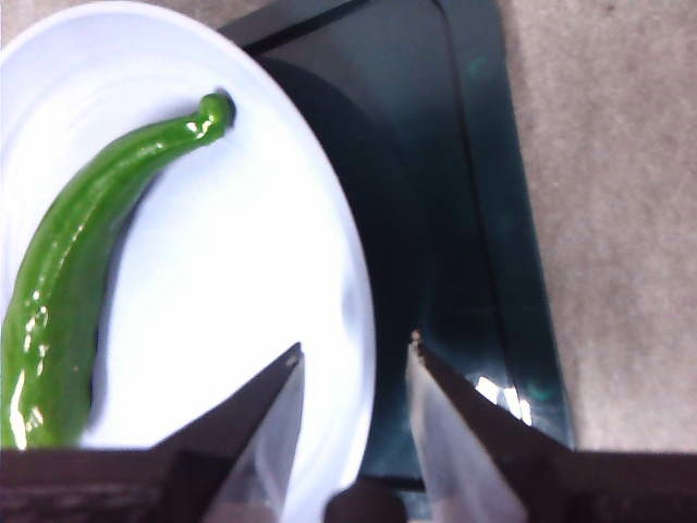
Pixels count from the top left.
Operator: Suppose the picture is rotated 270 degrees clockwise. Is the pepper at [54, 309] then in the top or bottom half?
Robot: bottom
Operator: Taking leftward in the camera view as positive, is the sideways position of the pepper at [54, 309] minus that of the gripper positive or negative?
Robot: positive
